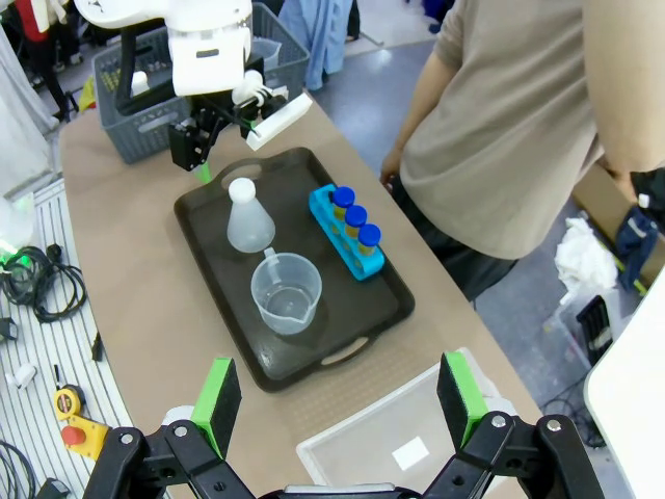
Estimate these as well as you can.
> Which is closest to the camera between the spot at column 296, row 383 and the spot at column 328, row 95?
The spot at column 296, row 383
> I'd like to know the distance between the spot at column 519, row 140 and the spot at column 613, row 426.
~59.4 cm
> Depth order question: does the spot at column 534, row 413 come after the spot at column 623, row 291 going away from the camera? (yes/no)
No
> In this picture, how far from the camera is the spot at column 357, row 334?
~59.8 cm
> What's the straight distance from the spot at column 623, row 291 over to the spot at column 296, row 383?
~177.0 cm
